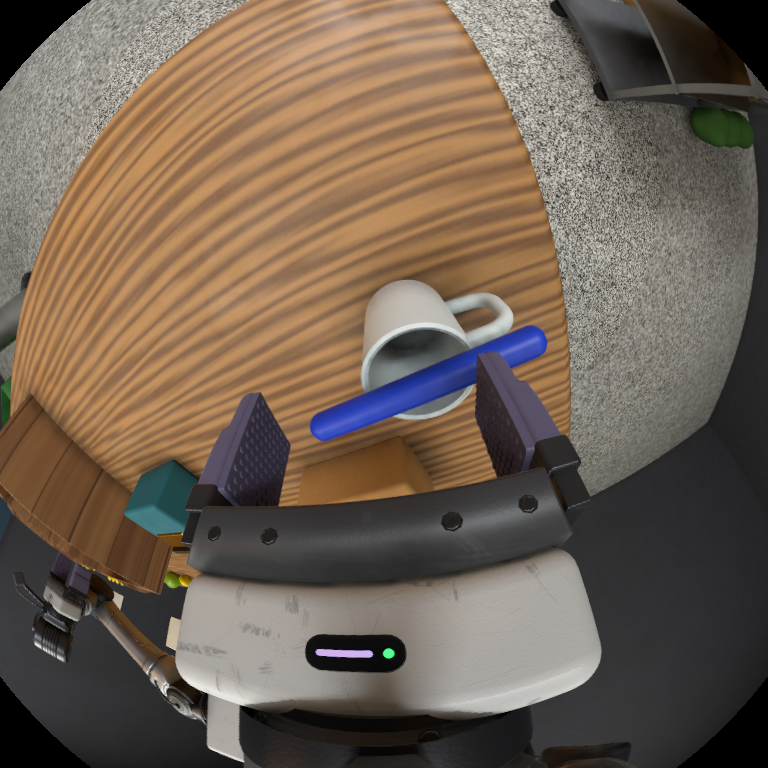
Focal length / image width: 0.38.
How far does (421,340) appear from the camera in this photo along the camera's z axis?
0.24 m

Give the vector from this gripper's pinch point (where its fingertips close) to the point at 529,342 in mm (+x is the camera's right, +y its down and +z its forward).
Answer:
(81, -31, 7)

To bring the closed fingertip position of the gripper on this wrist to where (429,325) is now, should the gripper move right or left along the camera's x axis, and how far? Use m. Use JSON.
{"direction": "right", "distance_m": 0.029}

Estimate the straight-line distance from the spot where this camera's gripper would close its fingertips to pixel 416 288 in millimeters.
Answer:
103

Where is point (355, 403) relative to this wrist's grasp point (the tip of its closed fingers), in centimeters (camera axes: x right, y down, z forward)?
(-1.1, 0.1, 3.3)

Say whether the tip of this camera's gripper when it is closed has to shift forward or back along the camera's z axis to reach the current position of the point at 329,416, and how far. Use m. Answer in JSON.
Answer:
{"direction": "forward", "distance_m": 0.036}

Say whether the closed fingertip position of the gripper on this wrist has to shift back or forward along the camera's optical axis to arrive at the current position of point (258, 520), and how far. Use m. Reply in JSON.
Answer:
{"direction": "back", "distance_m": 0.067}

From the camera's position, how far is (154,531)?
330 millimetres

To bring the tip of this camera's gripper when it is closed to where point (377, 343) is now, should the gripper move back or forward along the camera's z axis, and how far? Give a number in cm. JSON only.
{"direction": "forward", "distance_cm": 2.2}

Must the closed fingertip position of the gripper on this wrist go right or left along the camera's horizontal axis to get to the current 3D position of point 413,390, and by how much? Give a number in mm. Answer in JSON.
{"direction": "right", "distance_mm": 21}

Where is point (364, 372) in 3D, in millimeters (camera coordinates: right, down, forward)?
(-11, -6, 163)

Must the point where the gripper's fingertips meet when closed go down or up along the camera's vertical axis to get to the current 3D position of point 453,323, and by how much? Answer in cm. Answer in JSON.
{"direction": "up", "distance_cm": 4.4}

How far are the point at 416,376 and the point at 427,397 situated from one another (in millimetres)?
13

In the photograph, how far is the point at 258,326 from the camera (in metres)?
0.23

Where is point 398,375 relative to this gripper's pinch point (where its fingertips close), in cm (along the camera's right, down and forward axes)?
(1.6, -1.6, 8.7)

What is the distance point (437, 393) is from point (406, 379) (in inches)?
0.73

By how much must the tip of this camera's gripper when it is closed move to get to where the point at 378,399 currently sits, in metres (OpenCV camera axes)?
(0.002, -0.001, 0.028)

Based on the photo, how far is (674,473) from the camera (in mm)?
1936

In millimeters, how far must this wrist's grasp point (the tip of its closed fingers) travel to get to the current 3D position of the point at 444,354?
104

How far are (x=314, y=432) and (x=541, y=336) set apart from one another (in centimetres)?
14.0
